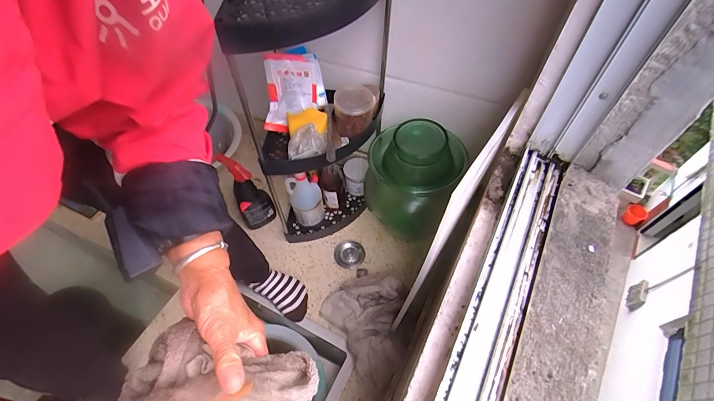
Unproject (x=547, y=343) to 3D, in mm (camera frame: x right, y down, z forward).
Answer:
(231, 173, 415)

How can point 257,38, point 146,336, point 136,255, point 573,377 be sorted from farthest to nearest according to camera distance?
point 146,336, point 257,38, point 573,377, point 136,255

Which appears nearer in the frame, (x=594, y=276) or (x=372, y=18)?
(x=594, y=276)

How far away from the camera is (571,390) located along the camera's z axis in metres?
0.392

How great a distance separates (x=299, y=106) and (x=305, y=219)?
0.322 meters

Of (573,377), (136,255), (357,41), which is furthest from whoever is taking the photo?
(357,41)

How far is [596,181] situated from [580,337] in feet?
0.849

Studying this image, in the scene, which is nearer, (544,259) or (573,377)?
(573,377)

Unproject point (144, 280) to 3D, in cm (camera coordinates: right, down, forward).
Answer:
(-105.9, 39.7, 165.6)

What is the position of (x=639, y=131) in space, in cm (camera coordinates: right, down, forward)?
(38.5, -9.5, 46.9)

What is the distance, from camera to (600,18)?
41.5 cm

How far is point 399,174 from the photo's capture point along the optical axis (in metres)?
0.749

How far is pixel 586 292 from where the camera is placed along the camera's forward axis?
45.2cm

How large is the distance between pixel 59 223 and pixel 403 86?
1068mm

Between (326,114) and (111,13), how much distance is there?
546 millimetres

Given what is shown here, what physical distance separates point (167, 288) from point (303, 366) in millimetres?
1630

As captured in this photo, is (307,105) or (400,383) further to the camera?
(307,105)

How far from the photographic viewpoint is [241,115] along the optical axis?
3.533 ft

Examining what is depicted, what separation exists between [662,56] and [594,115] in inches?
3.70

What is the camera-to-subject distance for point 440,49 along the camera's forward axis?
2.386ft

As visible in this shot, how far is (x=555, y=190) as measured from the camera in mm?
536

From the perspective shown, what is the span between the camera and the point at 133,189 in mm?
321

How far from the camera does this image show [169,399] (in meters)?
0.280
